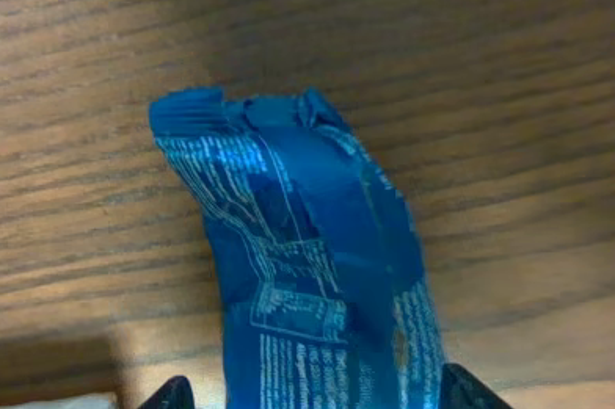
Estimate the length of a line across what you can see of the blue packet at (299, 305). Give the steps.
Real span ~ 4.5 cm
Endpoints: (225, 321), (423, 279)
Span in the image = sqrt((423 - 225)**2 + (321 - 279)**2) = 202 px
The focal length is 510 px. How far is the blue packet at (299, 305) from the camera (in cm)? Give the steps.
Depth = focal length * real span / span in the image = 510 * 4.5 / 202 = 11.4 cm
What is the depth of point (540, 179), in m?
0.139
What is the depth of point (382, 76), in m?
0.141
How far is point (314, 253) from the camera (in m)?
0.107
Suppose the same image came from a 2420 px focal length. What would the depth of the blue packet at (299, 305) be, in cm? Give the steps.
Depth = focal length * real span / span in the image = 2420 * 4.5 / 202 = 53.9 cm
